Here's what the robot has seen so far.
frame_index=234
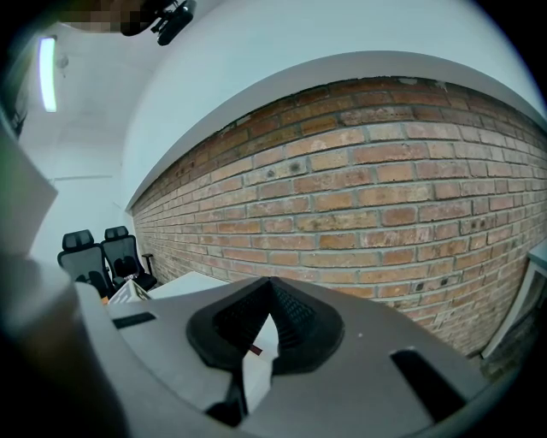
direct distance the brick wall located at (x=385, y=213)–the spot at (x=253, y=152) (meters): 0.458
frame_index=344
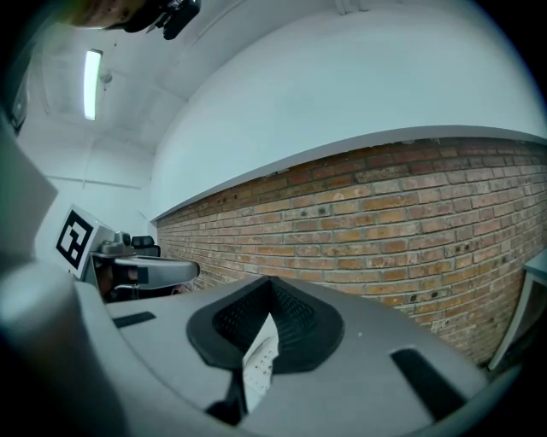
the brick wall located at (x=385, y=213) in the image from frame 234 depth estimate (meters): 0.283
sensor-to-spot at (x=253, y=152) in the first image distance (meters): 0.430
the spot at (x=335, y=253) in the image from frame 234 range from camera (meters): 0.356
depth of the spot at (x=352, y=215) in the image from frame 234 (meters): 0.325
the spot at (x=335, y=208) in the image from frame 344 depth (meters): 0.516
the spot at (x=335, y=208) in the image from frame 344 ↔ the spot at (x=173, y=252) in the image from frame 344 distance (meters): 1.989
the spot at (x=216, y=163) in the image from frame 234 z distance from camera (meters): 0.513
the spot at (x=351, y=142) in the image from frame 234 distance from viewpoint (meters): 0.297
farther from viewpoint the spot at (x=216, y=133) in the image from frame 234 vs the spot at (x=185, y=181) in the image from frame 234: spot at (x=185, y=181) in the image from frame 234
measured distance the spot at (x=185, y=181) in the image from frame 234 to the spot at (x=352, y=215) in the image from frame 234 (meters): 0.802
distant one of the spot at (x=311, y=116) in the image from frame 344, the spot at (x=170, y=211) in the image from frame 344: spot at (x=170, y=211) in the image from frame 344
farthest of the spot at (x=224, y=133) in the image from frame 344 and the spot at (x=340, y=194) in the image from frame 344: spot at (x=224, y=133) in the image from frame 344
